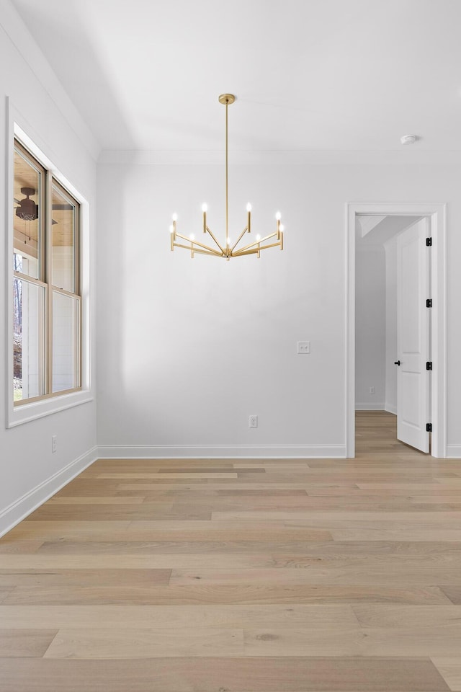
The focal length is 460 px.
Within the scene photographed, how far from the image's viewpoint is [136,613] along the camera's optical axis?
1.79 meters

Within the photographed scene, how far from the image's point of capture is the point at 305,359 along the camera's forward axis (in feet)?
14.7

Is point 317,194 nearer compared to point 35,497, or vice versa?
point 35,497

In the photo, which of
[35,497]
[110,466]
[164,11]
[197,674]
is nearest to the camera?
[197,674]

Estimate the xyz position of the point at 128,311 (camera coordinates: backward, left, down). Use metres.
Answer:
(-4.47, 0.98, -0.33)

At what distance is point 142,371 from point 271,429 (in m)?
1.36

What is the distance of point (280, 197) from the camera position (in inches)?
177

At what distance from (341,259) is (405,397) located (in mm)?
1730

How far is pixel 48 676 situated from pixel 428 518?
2249 millimetres

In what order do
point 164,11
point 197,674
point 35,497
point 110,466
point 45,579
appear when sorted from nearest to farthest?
point 197,674 < point 45,579 < point 164,11 < point 35,497 < point 110,466

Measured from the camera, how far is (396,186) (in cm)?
450

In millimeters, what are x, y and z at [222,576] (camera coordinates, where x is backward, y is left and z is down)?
(-2098, 37, 1042)

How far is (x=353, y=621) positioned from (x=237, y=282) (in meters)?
3.23

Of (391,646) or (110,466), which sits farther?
(110,466)

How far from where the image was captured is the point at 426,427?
4.55m

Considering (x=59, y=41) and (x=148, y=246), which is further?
(x=148, y=246)

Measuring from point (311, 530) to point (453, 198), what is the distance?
3.53 metres

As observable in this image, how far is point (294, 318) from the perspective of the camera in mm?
4492

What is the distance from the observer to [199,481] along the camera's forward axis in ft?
11.9

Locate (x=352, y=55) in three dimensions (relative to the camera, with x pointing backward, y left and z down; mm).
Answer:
(-2961, -780, -1857)

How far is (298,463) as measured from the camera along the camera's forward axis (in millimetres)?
4246

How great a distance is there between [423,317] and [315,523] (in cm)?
268

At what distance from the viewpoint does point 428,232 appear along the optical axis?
456cm
